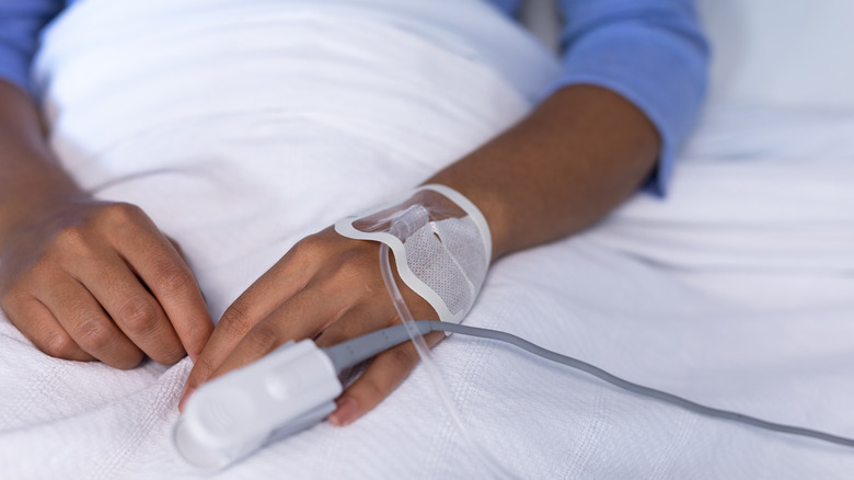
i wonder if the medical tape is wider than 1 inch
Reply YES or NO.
YES
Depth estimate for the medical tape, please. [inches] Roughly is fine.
18 inches
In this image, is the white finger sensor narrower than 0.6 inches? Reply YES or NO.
NO
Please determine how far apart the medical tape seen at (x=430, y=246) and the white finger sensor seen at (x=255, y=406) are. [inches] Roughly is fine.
5 inches
